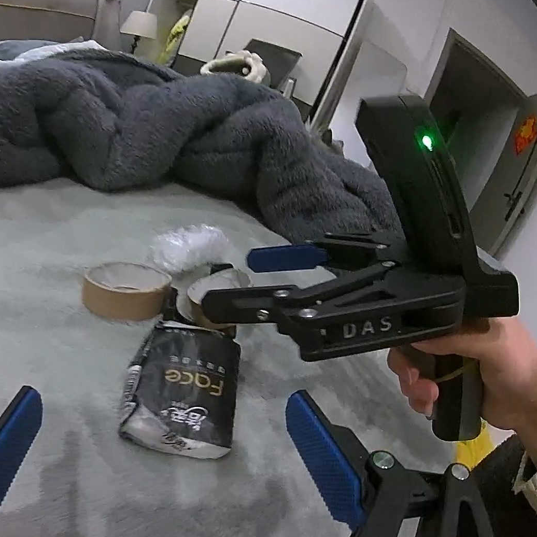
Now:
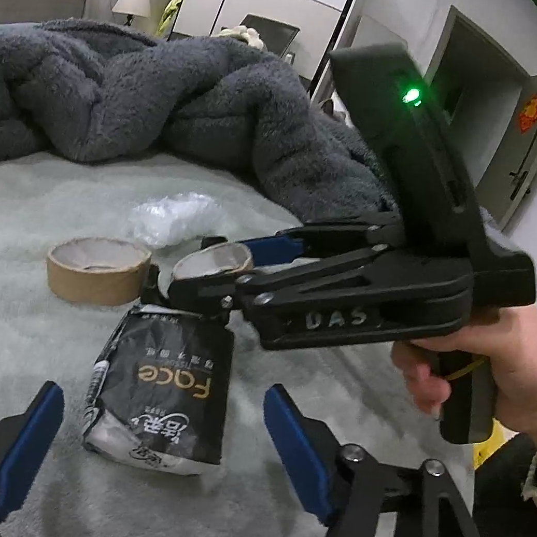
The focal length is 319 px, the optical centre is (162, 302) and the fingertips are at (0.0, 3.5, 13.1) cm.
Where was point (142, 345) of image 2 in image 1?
[168, 354]
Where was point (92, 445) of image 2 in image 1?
[127, 433]
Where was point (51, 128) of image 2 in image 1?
[74, 156]
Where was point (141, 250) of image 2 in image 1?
[163, 274]
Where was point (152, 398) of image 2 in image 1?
[177, 394]
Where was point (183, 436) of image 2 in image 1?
[203, 424]
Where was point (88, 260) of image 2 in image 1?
[116, 282]
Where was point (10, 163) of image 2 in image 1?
[35, 186]
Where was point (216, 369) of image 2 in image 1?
[227, 374]
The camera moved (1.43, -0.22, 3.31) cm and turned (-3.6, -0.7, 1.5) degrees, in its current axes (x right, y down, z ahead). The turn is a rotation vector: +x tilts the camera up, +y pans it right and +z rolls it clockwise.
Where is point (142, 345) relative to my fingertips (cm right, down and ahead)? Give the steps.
Same point in image 1: (168, 354)
Lens distortion: small
Corrected for the turn = (168, 354) rotated by (3.6, 0.7, -1.5) degrees = (173, 333)
Shift in x = 173 - 142 = 31 px
Pixels from centre = 173 - 162 = 11 px
Depth = (focal length * move right - pixels from centre * move ahead) / shift = (319 * 1.43 - 11 * 3.31) / 31 = (456.17 - 36.41) / 31 = 419.76 / 31 = 13.5 cm
Right of the camera = (x - centre x) * depth / focal length = (142 - 162) * 13.5 / 319 = -0.8 cm
Down from the camera = (y - centre y) * depth / focal length = (345 - 302) * 13.5 / 319 = 1.8 cm
From the fingertips = (right, down, depth) - fingertips = (-0.8, 1.8, 13.5) - (0.0, 3.5, 13.1) = (-0.8, -1.7, 0.4) cm
Between the fingers? maybe
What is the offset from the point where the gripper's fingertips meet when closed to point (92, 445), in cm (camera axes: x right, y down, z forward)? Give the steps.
Same point in image 1: (127, 433)
Lens distortion: too large to triangulate
Depth ~ 11.5 cm
Right of the camera ~ -2.8 cm
Down from the camera ~ 5.7 cm
From the fingertips = (right, down, depth) - fingertips = (-2.8, 5.7, 11.5) - (0.0, 3.5, 13.1) = (-2.8, 2.2, -1.6) cm
Between the fingers? maybe
